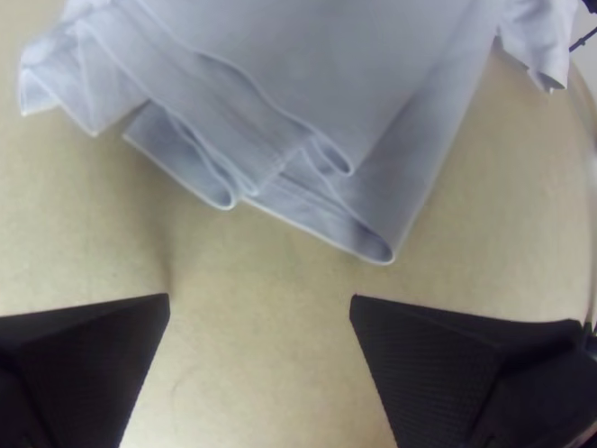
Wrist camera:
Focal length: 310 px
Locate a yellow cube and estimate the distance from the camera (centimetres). can't see any yellow cube
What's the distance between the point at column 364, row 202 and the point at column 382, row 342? approximately 7.5 cm
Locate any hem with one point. column 317, row 222
